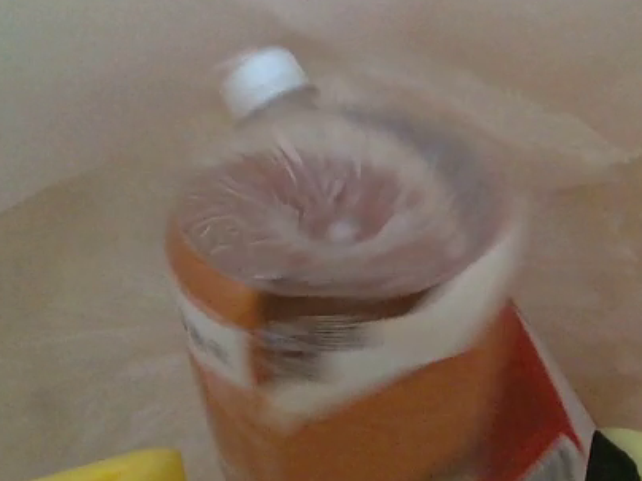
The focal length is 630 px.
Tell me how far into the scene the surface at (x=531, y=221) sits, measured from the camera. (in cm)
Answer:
25.7 cm
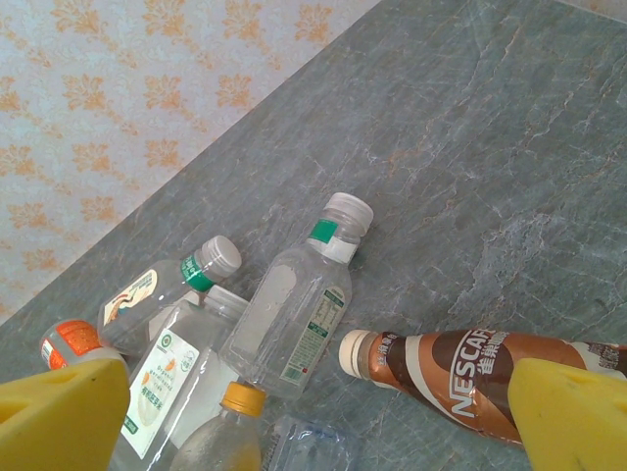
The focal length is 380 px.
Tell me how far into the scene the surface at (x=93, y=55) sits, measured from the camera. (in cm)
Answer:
46.1 cm
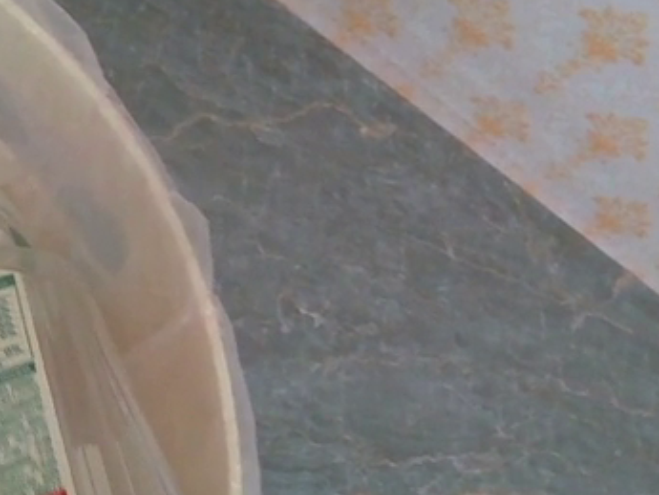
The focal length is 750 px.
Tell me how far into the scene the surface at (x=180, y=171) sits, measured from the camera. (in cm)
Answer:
50.8 cm
